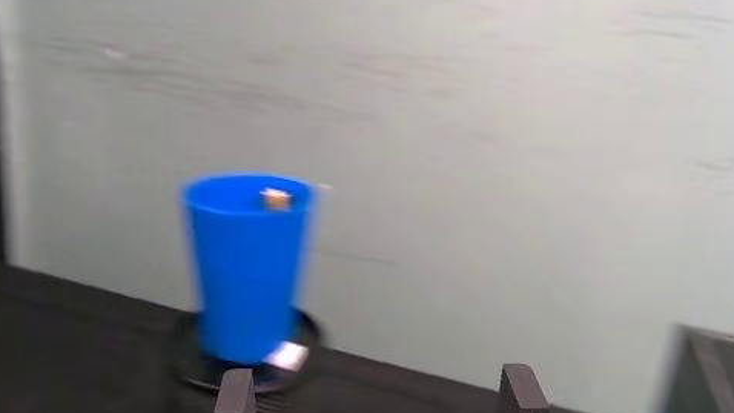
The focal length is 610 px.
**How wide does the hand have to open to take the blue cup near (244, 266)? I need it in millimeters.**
approximately 52 millimeters

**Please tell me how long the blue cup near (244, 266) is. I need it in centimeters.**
approximately 9.6 centimeters

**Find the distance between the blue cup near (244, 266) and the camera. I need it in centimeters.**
approximately 27.2 centimeters

